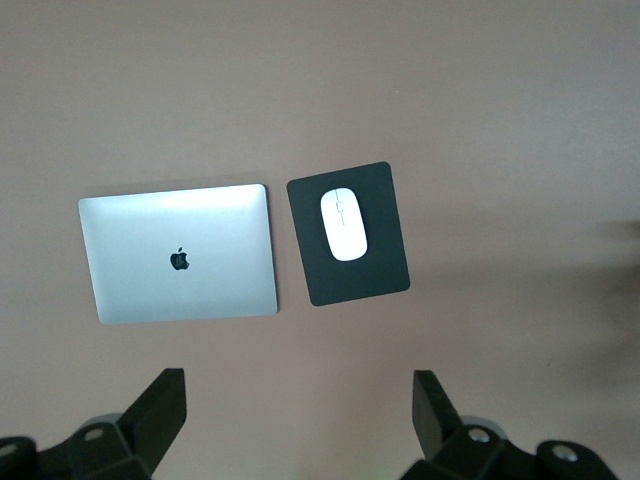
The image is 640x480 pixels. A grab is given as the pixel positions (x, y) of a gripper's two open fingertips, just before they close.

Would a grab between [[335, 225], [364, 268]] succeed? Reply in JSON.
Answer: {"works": false, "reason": "finger_hits_object"}

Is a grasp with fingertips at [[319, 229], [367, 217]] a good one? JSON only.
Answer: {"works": true}

